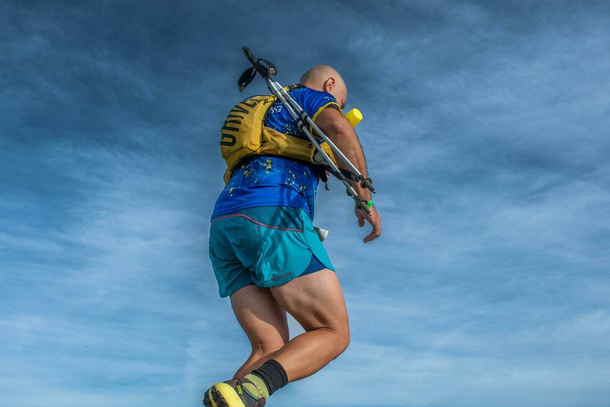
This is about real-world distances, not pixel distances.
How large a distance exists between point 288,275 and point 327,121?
3.41ft

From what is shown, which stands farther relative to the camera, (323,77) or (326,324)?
(323,77)

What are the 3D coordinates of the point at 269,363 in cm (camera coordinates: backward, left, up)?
(-317, 20, -88)

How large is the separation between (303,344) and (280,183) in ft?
3.59

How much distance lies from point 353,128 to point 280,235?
2.83 feet

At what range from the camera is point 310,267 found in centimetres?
355

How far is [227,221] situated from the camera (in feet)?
12.5

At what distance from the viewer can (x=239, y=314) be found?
13.2ft

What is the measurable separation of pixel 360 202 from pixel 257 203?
660mm

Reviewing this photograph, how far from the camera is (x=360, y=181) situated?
12.0ft

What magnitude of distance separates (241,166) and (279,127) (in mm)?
387

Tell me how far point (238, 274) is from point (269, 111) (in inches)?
46.1

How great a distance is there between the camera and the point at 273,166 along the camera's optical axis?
3.93 meters

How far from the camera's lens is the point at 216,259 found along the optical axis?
418cm

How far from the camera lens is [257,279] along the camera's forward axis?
3664 millimetres

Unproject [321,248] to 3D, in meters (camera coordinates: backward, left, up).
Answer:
(-3.71, -0.10, -0.29)

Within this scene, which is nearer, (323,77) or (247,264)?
(247,264)

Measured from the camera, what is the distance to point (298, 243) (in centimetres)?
361

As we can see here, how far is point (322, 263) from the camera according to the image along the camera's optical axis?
11.8 ft

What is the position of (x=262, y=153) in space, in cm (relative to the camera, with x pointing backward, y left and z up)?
(-399, 29, 34)

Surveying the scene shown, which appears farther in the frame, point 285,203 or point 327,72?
point 327,72
